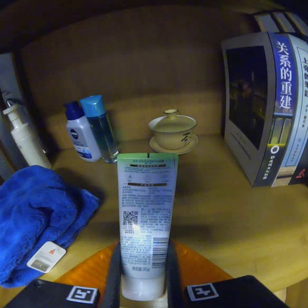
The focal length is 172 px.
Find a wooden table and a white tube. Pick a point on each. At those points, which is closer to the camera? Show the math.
Wooden table: pixel (249, 220), depth ≈ 17.8 cm
White tube: pixel (146, 216), depth ≈ 11.2 cm
Compare the depths: 11.2 < 17.8
Answer: white tube
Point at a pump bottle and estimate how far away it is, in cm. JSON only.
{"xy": [25, 136], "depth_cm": 27.8}
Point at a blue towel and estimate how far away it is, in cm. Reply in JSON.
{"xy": [26, 224], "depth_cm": 13.9}
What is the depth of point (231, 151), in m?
0.30
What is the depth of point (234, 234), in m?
0.17
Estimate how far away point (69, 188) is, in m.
0.20
